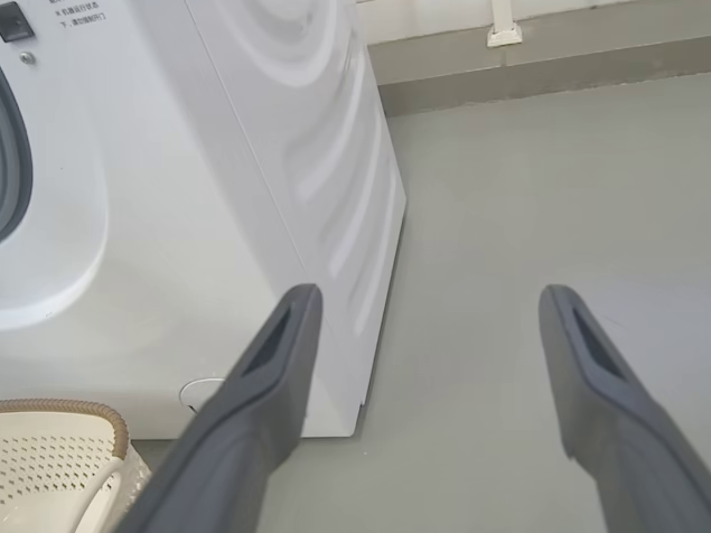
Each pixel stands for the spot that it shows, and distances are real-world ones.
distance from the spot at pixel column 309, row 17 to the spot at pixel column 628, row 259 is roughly four hundred thirty-two millimetres
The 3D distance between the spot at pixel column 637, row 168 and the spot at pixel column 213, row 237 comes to six hundred three millimetres.
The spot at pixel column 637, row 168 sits seven hundred fourteen millimetres from the camera.
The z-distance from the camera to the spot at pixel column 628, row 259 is five hundred ninety-seven millimetres.
